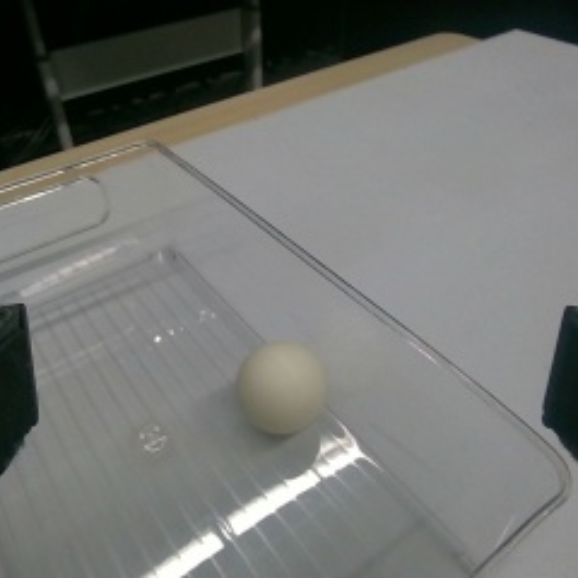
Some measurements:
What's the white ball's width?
3.8 cm
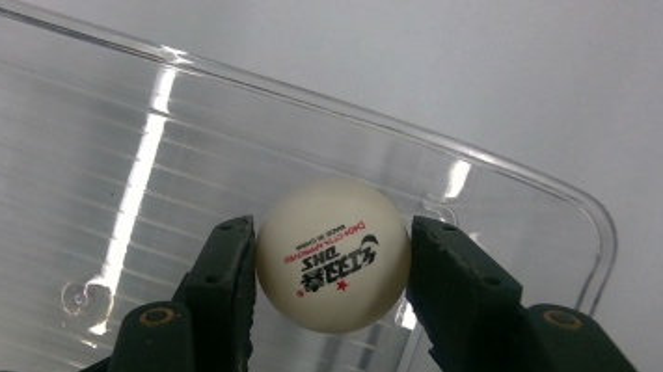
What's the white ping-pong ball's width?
3.2 cm
